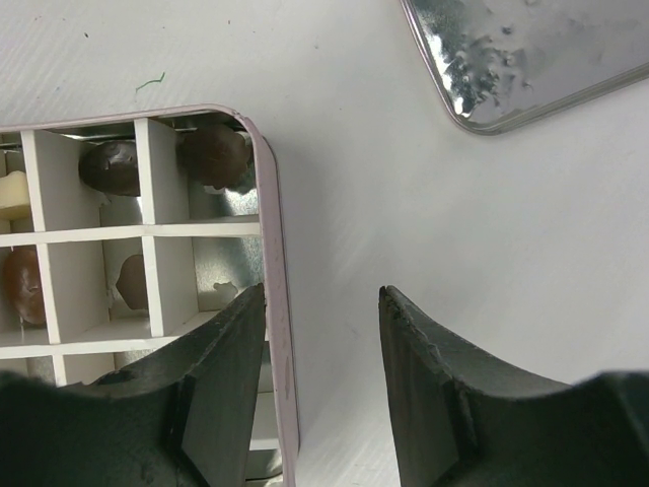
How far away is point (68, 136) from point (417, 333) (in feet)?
0.57

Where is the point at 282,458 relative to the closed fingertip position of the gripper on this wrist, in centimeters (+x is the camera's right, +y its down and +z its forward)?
(-1.6, 7.0, 2.8)

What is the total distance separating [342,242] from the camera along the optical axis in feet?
0.73

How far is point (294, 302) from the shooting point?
0.23 m

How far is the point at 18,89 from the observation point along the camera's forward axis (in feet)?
0.71

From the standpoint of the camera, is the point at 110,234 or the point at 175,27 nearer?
the point at 110,234

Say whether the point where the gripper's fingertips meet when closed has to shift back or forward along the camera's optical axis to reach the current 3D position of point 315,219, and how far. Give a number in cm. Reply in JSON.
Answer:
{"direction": "forward", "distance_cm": 7.3}

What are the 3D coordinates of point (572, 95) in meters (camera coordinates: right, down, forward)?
(0.122, -0.073, 0.215)

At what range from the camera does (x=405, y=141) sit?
0.719 feet

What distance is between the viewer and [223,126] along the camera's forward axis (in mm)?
198

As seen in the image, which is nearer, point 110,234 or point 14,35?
point 110,234

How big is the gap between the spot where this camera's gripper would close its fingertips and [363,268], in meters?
0.08

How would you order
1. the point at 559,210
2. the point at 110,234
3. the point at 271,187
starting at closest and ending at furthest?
the point at 110,234 → the point at 271,187 → the point at 559,210

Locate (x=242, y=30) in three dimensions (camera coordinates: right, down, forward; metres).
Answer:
(-0.040, -0.105, 0.215)

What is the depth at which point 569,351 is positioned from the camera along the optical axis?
0.23 m

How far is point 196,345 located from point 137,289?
12.2 centimetres

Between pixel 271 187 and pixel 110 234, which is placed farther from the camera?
pixel 271 187

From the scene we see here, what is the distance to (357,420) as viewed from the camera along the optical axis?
0.23 m

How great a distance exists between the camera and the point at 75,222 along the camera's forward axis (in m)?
0.20

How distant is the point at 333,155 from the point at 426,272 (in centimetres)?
7.6

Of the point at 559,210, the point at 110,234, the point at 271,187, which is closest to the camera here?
the point at 110,234

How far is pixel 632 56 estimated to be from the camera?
21.3 centimetres

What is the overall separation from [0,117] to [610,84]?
0.30 metres

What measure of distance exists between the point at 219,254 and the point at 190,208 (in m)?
0.03

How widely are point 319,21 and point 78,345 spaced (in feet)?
0.60

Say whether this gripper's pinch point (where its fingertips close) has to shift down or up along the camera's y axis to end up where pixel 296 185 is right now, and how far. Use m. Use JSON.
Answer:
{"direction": "up", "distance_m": 0.047}

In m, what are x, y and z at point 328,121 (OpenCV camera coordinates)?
(0.002, -0.061, 0.218)
